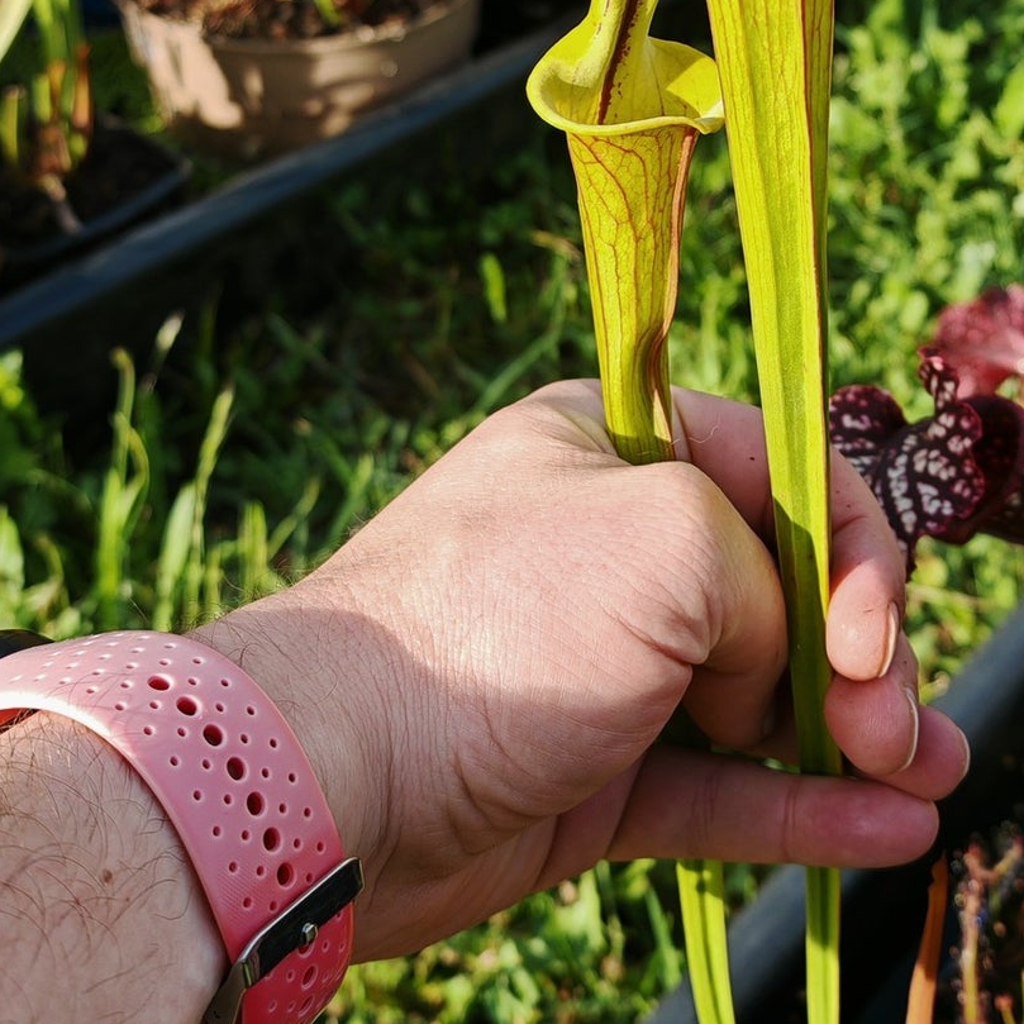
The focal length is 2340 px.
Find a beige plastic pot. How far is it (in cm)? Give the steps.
Pixel: (293, 75)
Opposite edges: (156, 95), (472, 48)
Size in pixels = √((472 − 156)² + (95 − 48)²) = 319 px
Real size ≈ 14.3 cm
Depth = focal length × real size ÷ size in pixels = 2340 × 14.3 ÷ 319 = 104.9 cm
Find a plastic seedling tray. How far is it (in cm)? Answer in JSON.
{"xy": [299, 180], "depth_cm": 99.4}
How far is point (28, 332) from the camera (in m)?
0.90
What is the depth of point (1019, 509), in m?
0.54
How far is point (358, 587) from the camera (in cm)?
52.7
